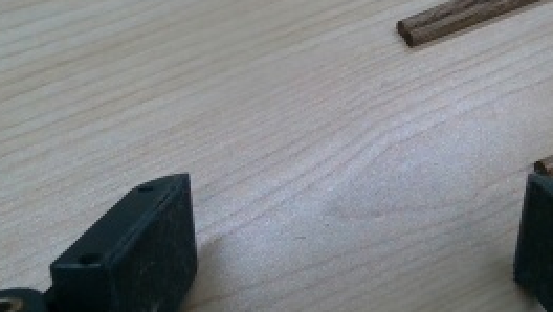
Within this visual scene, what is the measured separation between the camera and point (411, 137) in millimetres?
154

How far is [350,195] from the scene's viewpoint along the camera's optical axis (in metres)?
0.144

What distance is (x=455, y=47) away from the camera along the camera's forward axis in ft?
0.552

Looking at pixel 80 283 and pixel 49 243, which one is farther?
pixel 49 243

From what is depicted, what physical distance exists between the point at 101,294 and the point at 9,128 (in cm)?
10.8

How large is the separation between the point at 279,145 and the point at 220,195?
26mm

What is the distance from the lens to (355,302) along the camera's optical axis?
12.9 cm

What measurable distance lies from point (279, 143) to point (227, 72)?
0.034 metres

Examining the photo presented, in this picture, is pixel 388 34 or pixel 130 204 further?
pixel 388 34

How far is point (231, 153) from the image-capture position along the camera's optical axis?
0.150m

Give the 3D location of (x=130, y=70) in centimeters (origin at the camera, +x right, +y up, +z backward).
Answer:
(-5.0, 3.0, -16.5)

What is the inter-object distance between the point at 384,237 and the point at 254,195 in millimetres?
42

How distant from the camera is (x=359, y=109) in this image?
159 millimetres

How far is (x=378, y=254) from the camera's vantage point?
135mm

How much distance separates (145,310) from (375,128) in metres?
0.103

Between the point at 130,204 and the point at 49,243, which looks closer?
the point at 130,204

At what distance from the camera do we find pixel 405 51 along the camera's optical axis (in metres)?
0.169

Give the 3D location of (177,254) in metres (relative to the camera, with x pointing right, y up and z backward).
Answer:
(-0.020, -0.020, -0.092)

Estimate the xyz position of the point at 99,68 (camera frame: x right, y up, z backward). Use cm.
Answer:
(-6.1, 3.0, -16.5)

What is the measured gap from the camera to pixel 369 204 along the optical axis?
142 mm

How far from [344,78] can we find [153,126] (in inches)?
2.69
